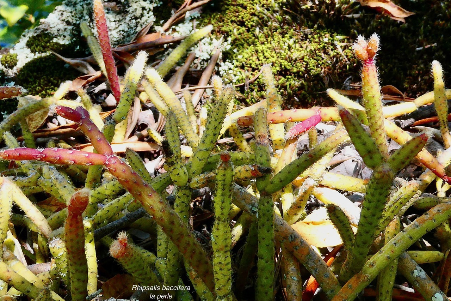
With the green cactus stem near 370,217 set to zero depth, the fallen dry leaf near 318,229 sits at 75 mm.
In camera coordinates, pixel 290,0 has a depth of 493 mm.
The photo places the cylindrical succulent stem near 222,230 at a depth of 264 mm.
